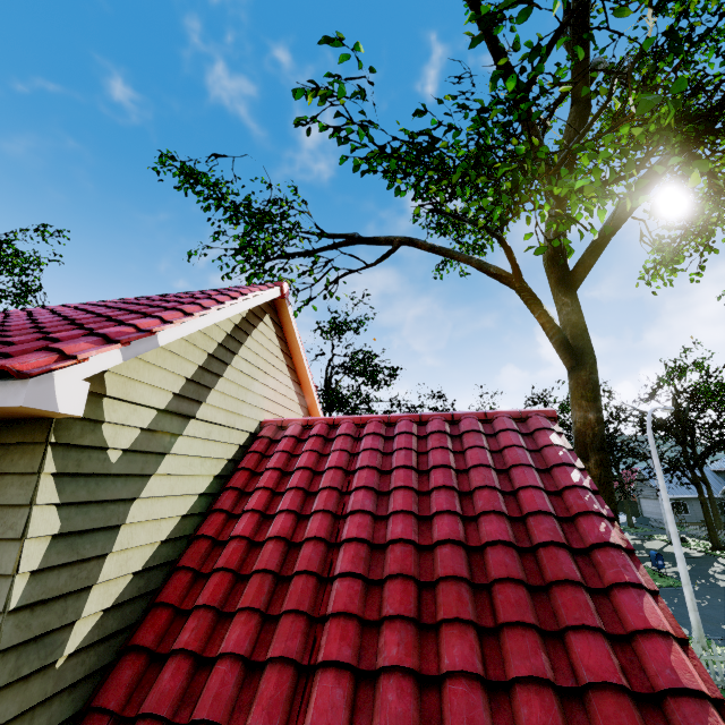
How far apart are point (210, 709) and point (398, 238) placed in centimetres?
1430

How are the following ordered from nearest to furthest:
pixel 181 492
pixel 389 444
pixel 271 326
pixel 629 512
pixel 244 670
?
1. pixel 244 670
2. pixel 181 492
3. pixel 389 444
4. pixel 271 326
5. pixel 629 512

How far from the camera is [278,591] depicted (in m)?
4.00

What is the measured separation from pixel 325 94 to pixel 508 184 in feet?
14.3

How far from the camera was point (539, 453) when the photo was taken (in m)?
5.39

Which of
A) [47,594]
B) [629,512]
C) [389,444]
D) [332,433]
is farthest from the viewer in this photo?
[629,512]

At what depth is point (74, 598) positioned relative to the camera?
10.6ft

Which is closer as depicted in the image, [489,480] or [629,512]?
[489,480]

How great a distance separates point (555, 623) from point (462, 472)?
2092 mm

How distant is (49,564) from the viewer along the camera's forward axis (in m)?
3.03

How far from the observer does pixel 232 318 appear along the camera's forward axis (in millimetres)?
6211

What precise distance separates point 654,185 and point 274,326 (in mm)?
11792

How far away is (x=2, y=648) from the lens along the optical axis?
267cm

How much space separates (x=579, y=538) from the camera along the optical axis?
4082 millimetres

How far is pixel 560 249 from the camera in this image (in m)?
12.7

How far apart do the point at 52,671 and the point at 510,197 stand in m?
10.1

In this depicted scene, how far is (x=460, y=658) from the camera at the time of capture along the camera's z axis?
3.13 meters

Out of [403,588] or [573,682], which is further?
[403,588]

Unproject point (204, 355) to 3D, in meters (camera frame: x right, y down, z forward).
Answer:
(-2.34, -0.11, 5.36)

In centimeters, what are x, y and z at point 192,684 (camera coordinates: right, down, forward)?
(-156, 294, 331)

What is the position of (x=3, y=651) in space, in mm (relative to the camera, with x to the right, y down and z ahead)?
(-2664, 2150, 2693)

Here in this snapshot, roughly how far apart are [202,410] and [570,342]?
454 inches

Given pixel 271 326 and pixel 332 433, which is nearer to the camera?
pixel 332 433
